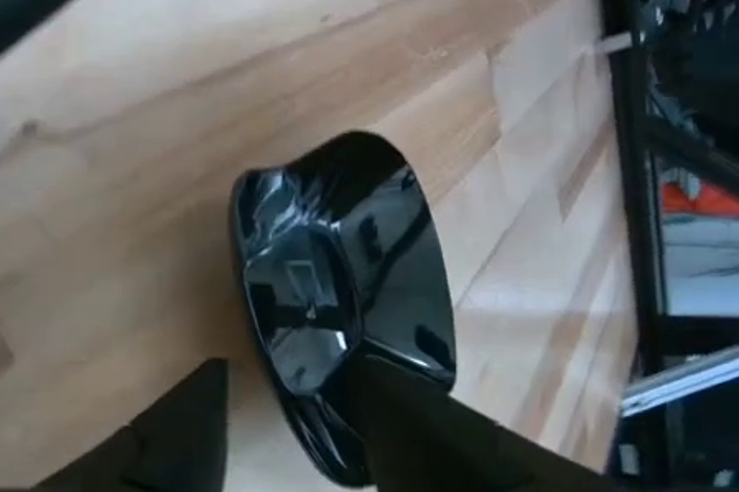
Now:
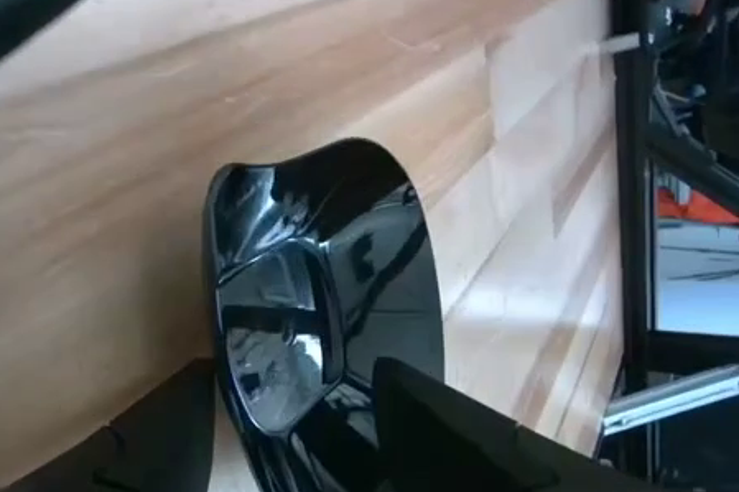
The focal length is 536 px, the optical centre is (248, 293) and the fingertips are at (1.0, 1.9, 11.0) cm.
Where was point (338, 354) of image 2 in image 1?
[356, 322]
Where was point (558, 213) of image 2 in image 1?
[564, 202]
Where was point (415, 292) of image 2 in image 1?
[422, 270]
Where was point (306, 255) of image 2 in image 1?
[321, 238]
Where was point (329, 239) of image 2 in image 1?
[340, 221]
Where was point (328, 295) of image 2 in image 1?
[343, 269]
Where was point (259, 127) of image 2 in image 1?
[290, 133]
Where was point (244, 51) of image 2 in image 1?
[283, 70]
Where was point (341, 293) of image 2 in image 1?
[355, 270]
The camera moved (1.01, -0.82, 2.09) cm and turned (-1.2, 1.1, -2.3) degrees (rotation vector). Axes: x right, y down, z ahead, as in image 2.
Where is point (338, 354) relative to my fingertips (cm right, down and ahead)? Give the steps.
In image 1: (356, 322)
Lens distortion: small
Without the rotation = (356, 322) rotated by (1.2, -1.1, 2.3) degrees = (344, 315)
Shift in y = 315 - 354 = -39 px
Pixels from centre = 315 - 293 = 22 px
Depth = (focal length * move down - pixels from centre * move ahead) / shift = (536 * (-0.82) - 22 * 2.09) / (-39) = (-439.52 - 45.98) / (-39) = -485.5 / (-39) = 12.4 cm
Right of the camera = (x - centre x) * depth / focal length = (338 - 248) * 12.4 / 536 = 2.1 cm
Down from the camera = (y - centre y) * depth / focal length = (354 - 293) * 12.4 / 536 = 1.4 cm
From the fingertips = (right, down, depth) - fingertips = (2.1, 1.4, 12.4) - (1.0, 1.9, 11.0) = (1.1, -0.5, 1.4) cm
Is that point where the fingertips would close? no
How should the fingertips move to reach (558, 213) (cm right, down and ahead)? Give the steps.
In image 1: (564, 202)
Lens distortion: small
Without the rotation = (564, 202) rotated by (1.2, -1.1, 2.3) degrees = (555, 204)
Shift in y = 204 - 213 = -9 px, too small to triangulate
Depth: about 29.6 cm
Right of the camera: about 17.3 cm
Down from the camera: about -4.5 cm
From the fingertips = (right, down, depth) - fingertips = (17.3, -4.5, 29.6) - (1.0, 1.9, 11.0) = (16.3, -6.4, 18.6) cm
Is that point where the fingertips would close? no
